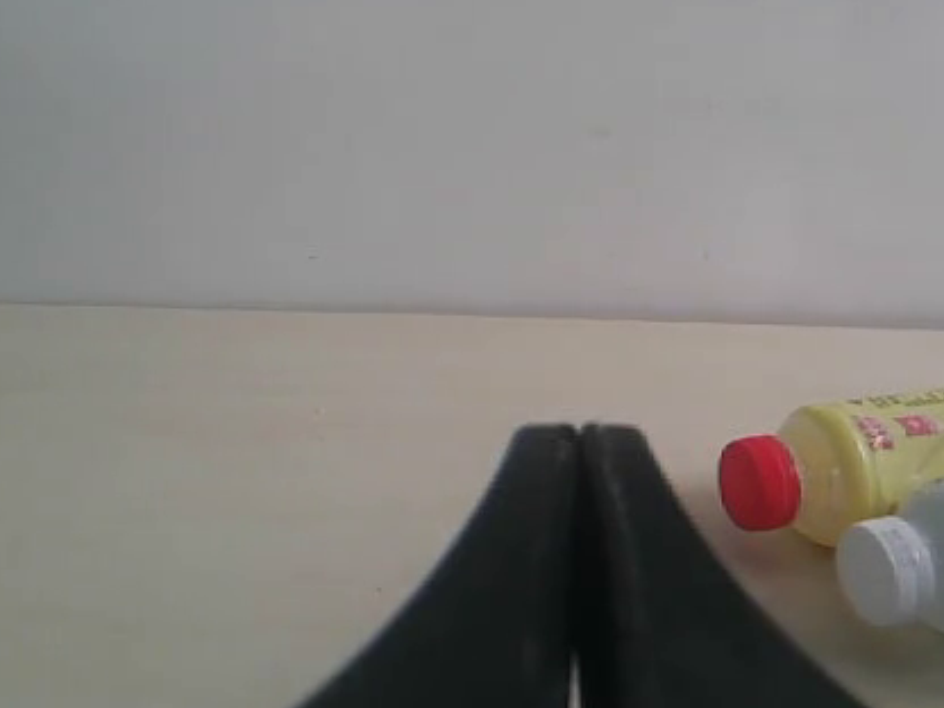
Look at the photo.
<question>With the gripper camera view in mind, would the red cap seen at 759,486 be wider than 53 millimeters?
A: Yes
B: No</question>
<answer>B</answer>
<question>what's the camera-frame offset from the red cap seen at 759,486 to the yellow bottle seen at 840,464 (left/right, up/down, forward/back)?
A: left: 35 millimeters, up: 10 millimeters, back: 1 millimeter
B: right: 35 millimeters, up: 10 millimeters, back: 1 millimeter</question>
<answer>B</answer>
